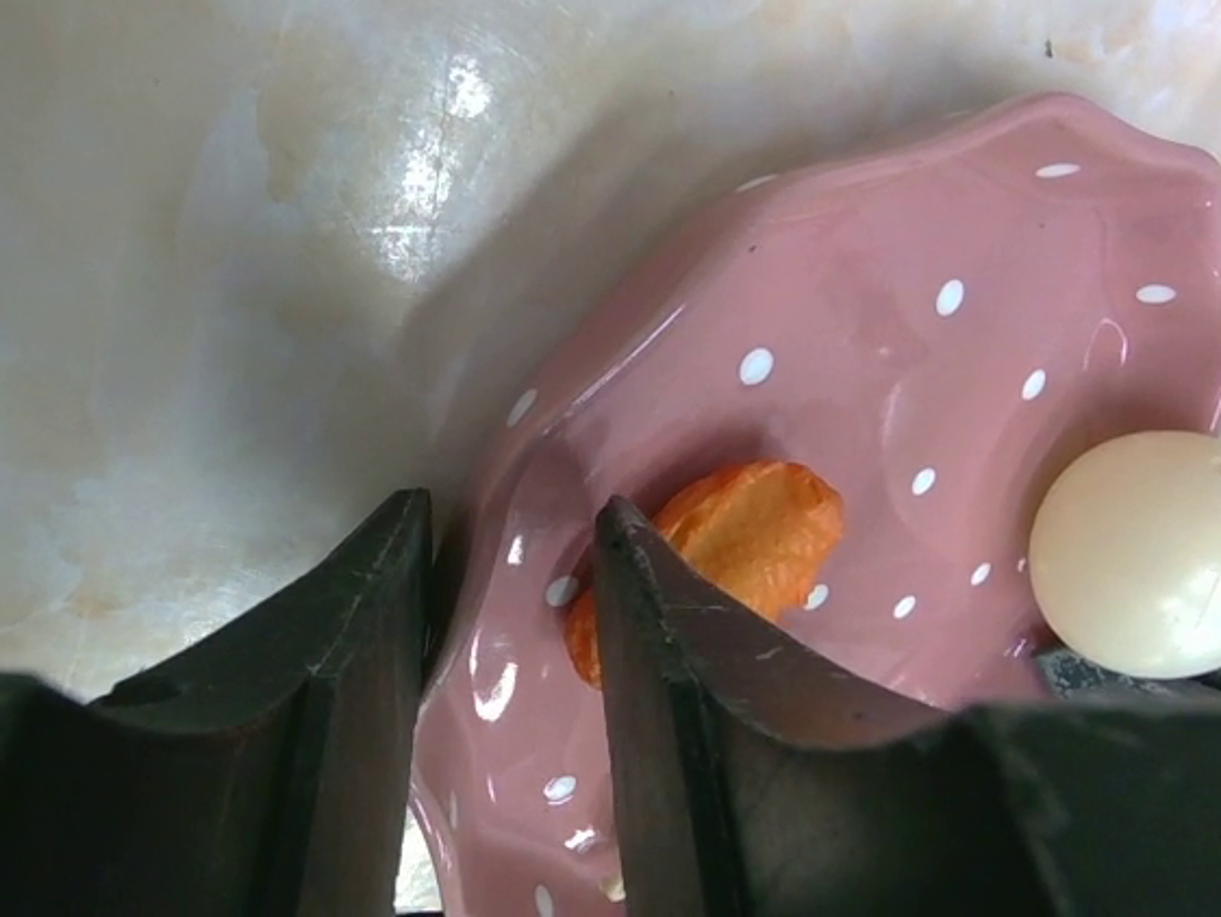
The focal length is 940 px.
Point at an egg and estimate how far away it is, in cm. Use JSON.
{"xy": [1169, 548], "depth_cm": 18.5}
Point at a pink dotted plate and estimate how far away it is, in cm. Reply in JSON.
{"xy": [946, 307], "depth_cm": 17.5}
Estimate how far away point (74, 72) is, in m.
0.104
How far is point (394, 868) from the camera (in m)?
0.114
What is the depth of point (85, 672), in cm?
14.0
